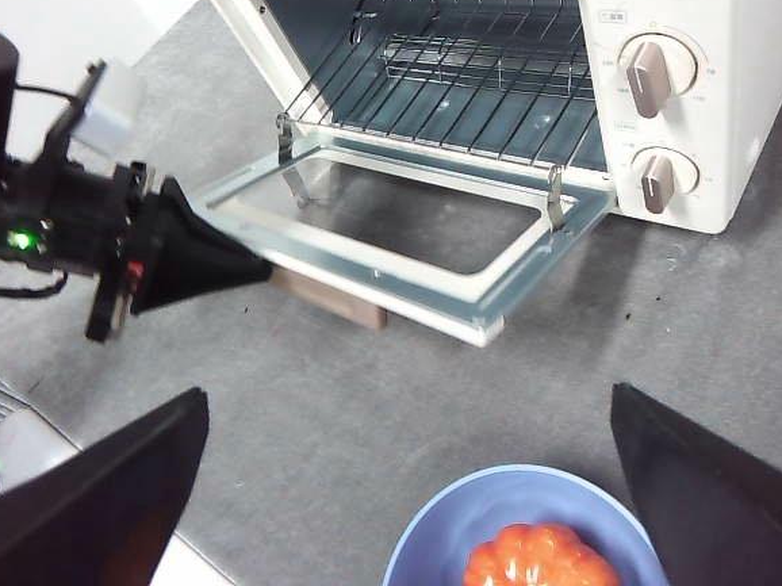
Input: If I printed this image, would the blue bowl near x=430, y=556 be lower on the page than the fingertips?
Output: yep
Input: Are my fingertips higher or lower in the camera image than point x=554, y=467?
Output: higher
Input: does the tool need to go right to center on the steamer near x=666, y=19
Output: yep
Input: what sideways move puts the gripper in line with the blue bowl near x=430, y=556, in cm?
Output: right: 1.1
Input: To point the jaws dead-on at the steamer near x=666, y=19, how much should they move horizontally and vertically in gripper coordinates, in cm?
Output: right: 11.2, then up: 7.3
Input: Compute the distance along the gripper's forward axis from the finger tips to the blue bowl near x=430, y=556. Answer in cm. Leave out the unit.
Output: 13.1
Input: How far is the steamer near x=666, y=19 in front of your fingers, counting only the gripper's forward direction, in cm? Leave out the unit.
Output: 18.2
